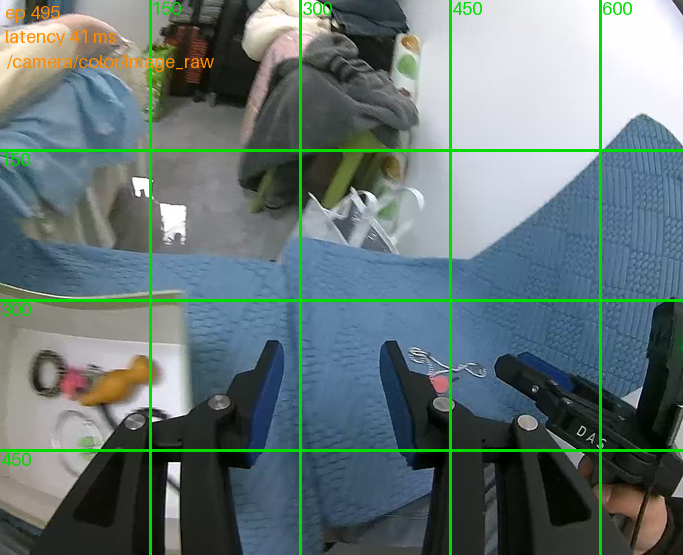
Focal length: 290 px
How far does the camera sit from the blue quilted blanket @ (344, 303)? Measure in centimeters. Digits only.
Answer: 36.5
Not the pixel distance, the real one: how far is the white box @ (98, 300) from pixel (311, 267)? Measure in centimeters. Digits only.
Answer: 26.0
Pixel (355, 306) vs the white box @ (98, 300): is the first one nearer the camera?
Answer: No
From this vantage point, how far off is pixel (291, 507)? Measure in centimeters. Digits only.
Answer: 20.5
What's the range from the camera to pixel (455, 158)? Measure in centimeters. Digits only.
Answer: 69.2
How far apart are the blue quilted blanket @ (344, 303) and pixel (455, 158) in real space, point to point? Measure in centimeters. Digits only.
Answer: 56.7
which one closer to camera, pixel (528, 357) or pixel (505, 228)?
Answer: pixel (528, 357)
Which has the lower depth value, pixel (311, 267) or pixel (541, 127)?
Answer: pixel (311, 267)
